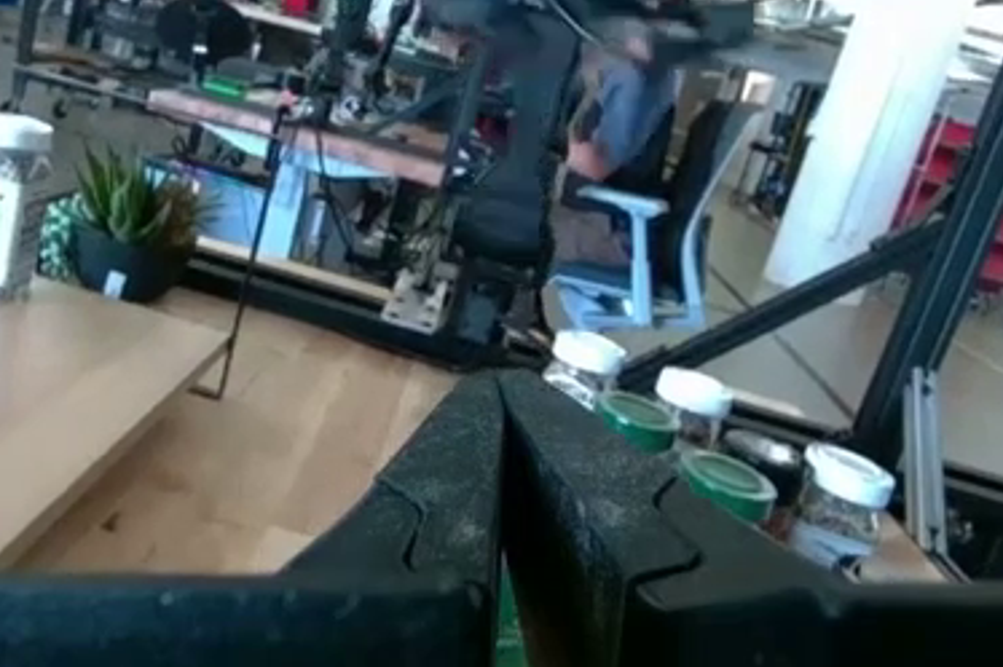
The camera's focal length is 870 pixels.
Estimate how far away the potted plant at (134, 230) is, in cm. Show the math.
Real span ≈ 9.6 cm
Edge pixels: (76, 207), (190, 254)
Span in the image = √((190 − 76)² + (254 − 207)²) = 123 px
Distance from the camera = focal length × real span / span in the image = 870 × 9.6 / 123 = 67.9 cm
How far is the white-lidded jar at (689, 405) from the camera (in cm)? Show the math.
Real span ≈ 3.9 cm
Edge pixels: (657, 394), (725, 419)
Span in the image = √((725 − 657)² + (419 − 394)²) = 72 px
Distance from the camera = focal length × real span / span in the image = 870 × 3.9 / 72 = 47.1 cm
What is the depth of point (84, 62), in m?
4.08
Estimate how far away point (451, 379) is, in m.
0.74
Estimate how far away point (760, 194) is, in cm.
439.1
